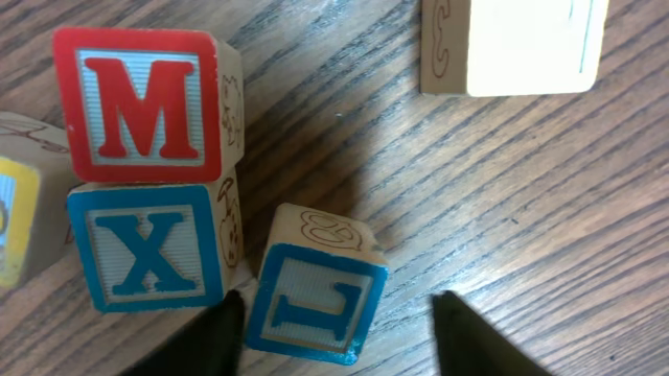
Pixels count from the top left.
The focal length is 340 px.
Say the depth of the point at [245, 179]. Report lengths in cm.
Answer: About 10.3 centimetres
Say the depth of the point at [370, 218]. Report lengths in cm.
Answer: About 11.0 centimetres
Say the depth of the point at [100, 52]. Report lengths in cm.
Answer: About 6.0 centimetres
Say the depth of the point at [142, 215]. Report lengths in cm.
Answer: About 7.2 centimetres
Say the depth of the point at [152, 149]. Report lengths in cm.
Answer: About 6.6 centimetres
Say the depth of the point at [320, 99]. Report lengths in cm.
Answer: About 9.9 centimetres
